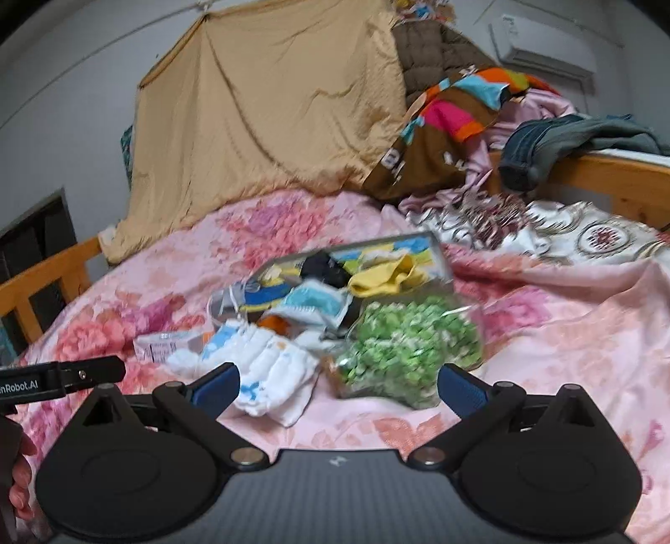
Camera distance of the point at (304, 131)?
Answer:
Along the camera's viewing axis, the point at (304, 131) is 105.3 centimeters out.
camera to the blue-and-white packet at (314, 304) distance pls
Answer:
The depth of the blue-and-white packet at (314, 304) is 35.5 centimeters.
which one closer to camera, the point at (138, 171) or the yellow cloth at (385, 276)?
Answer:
Out of the point at (138, 171) and the yellow cloth at (385, 276), closest to the camera is the yellow cloth at (385, 276).
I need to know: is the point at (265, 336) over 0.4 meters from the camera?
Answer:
nope
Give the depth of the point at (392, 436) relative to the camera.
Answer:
The point at (392, 436) sits 23.9 centimeters from the camera.
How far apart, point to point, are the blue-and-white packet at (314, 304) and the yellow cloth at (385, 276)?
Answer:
The segment joining the blue-and-white packet at (314, 304) and the yellow cloth at (385, 276) has a length of 8.9 centimeters.
